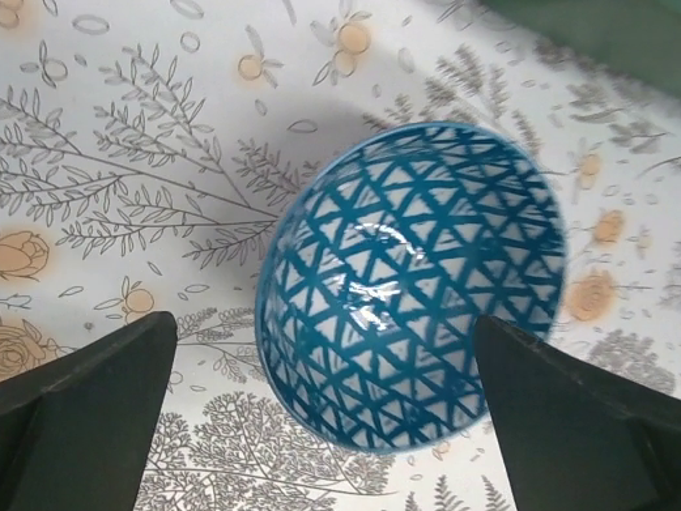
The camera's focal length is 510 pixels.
which nearer the surface at (588, 150) vs the surface at (130, 401) ... The surface at (130, 401).
straight-line distance the bowl at pixel (413, 289) to the surface at (588, 150) ... 11.6 cm.
the surface at (319, 367)/the surface at (599, 350) closer to camera ... The surface at (319, 367).
the bowl at pixel (413, 289) depth value ... 22.3 cm.
distance the surface at (599, 350) to the surface at (592, 420) ... 23.9 cm.
